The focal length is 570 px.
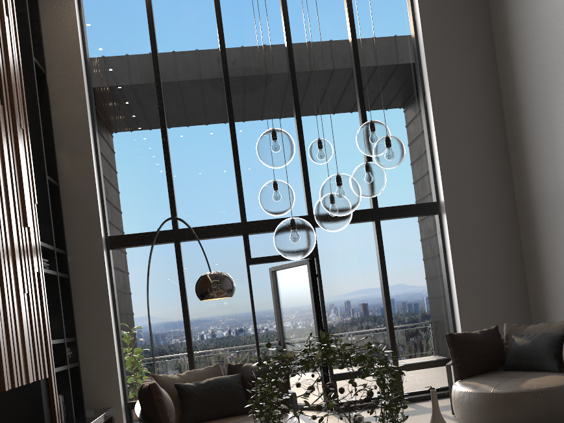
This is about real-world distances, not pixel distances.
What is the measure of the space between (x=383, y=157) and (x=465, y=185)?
14.7 feet

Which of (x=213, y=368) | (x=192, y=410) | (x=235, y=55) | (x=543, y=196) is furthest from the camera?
(x=235, y=55)

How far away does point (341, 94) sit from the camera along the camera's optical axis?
7768mm

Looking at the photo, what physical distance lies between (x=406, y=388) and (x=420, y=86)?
398 centimetres

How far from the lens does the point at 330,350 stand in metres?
1.27

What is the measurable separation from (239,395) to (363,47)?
4.98 meters

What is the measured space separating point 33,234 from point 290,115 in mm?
3684

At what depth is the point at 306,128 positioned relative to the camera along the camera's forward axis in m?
7.64

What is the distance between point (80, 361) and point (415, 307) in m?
4.24

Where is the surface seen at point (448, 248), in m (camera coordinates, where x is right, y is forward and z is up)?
(2.15, 7.28, -0.48)

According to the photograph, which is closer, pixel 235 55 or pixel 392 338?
pixel 392 338

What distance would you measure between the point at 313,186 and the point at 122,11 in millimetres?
3278

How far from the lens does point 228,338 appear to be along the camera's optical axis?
7047 millimetres

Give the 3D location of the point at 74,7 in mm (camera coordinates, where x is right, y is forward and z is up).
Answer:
(-2508, 7388, 2432)

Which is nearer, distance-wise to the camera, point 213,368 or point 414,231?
point 213,368

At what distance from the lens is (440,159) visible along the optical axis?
7433 mm

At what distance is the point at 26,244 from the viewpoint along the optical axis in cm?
502

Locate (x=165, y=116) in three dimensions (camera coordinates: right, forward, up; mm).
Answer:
(-1471, 7512, 1184)

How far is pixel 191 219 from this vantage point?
729cm

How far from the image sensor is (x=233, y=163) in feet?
24.3

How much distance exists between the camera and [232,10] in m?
7.85

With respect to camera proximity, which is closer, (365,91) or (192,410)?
(192,410)

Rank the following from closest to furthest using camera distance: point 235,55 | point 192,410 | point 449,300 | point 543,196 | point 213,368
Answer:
point 192,410 < point 213,368 < point 543,196 < point 449,300 < point 235,55
